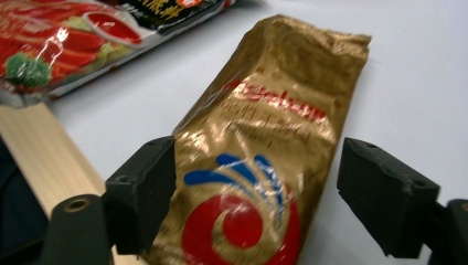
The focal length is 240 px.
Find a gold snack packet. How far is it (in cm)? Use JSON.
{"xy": [257, 133], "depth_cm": 12.4}
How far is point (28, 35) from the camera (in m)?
0.157
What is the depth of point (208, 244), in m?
0.098
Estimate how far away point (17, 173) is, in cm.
15.4
